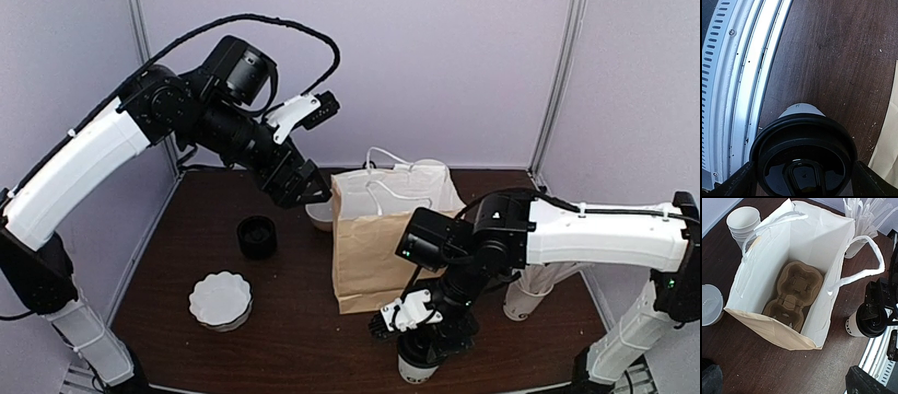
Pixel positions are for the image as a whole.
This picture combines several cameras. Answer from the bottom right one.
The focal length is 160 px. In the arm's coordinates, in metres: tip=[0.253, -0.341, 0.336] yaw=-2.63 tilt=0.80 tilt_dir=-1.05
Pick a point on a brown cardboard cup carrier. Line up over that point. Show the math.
Brown cardboard cup carrier: at (795, 292)
Spot straight below the gripper: (785, 359)
Offset right in the image ~ 0.027 m
Offset up in the image ~ 0.183 m
Image right, in the arm's axes = (cos(yaw), sin(yaw)) = (cos(-2.63), sin(-2.63)) = (-0.872, -0.490)
Image up, in the arm's axes = (-sin(yaw), cos(yaw)) = (0.490, -0.872)
Move = offset right * image right + offset up * image up = 0.027 * (-0.872, -0.490) + 0.183 * (0.490, -0.872) = (0.066, -0.173) m
New position = tip + move = (0.253, -0.341) + (0.066, -0.173) = (0.319, -0.514) m
Distance to move = sqrt(0.066**2 + (-0.173)**2) = 0.185 m
Lined up before moving (within 0.02 m)? 0.185 >= 0.02, so no
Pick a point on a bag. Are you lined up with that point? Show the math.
Bag: at (815, 241)
Spot straight below the gripper: (785, 359)
Offset right in the image ~ 0.062 m
Offset up in the image ~ 0.228 m
Image right, in the arm's axes = (cos(yaw), sin(yaw)) = (cos(-2.63), sin(-2.63)) = (-0.872, -0.490)
Image up, in the arm's axes = (-sin(yaw), cos(yaw)) = (0.490, -0.872)
Move = offset right * image right + offset up * image up = 0.062 * (-0.872, -0.490) + 0.228 * (0.490, -0.872) = (0.058, -0.229) m
New position = tip + move = (0.253, -0.341) + (0.058, -0.229) = (0.311, -0.570) m
Distance to move = sqrt(0.058**2 + (-0.229)**2) = 0.236 m
Lined up (within 0.02 m)? 0.236 >= 0.02, so no
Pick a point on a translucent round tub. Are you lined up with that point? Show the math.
Translucent round tub: at (705, 304)
Spot straight below the gripper: (785, 359)
Offset right in the image ~ -0.240 m
Offset up in the image ~ 0.145 m
Image right, in the arm's axes = (cos(yaw), sin(yaw)) = (cos(-2.63), sin(-2.63)) = (-0.872, -0.490)
Image up, in the arm's axes = (-sin(yaw), cos(yaw)) = (0.490, -0.872)
Move = offset right * image right + offset up * image up = -0.240 * (-0.872, -0.490) + 0.145 * (0.490, -0.872) = (0.280, -0.009) m
New position = tip + move = (0.253, -0.341) + (0.280, -0.009) = (0.533, -0.350) m
Distance to move = sqrt(0.280**2 + (-0.009)**2) = 0.280 m
Lined up (within 0.02 m)? 0.280 >= 0.02, so no
